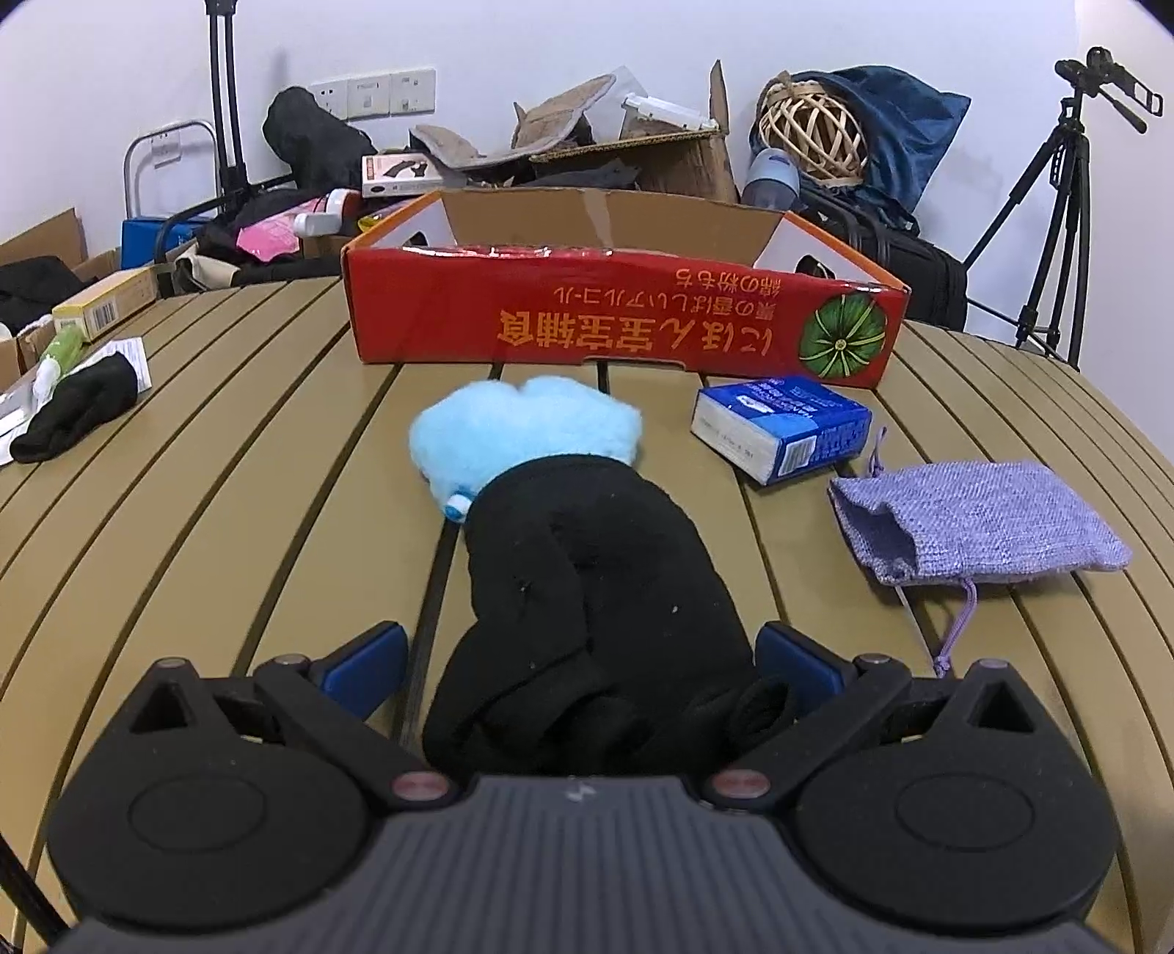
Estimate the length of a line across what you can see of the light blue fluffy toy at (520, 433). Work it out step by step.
True size: about 8.4 cm
Edges: (416, 467), (621, 402)
Apparent size = sqrt((621 - 416)^2 + (467 - 402)^2) = 215 px
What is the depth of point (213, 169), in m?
0.797
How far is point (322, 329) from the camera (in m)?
0.355
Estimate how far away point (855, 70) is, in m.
0.635
